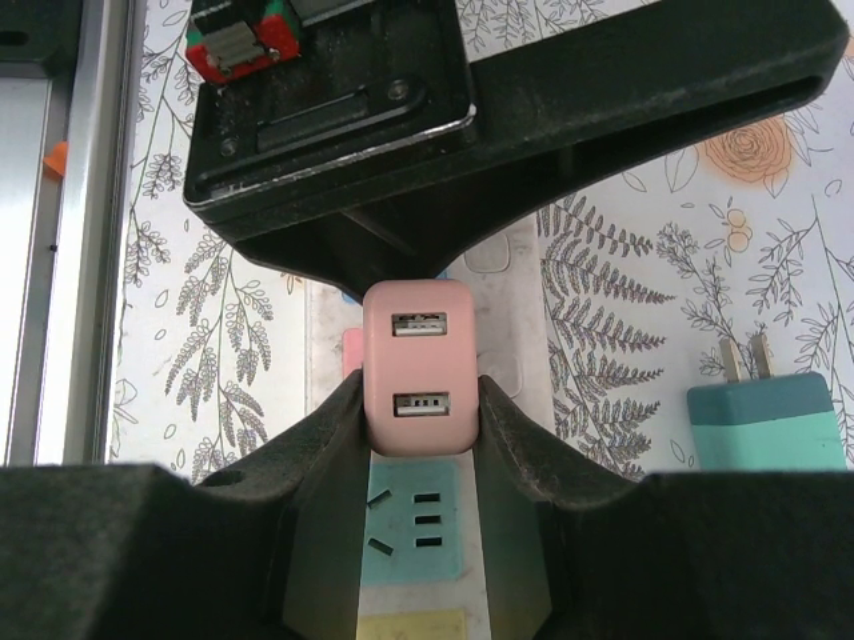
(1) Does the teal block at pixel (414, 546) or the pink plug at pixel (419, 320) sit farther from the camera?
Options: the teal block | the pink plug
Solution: the teal block
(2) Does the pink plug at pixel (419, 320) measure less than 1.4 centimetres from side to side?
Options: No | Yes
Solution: No
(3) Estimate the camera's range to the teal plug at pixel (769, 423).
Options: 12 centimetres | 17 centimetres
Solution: 17 centimetres
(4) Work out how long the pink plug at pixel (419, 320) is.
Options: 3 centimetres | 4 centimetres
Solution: 4 centimetres
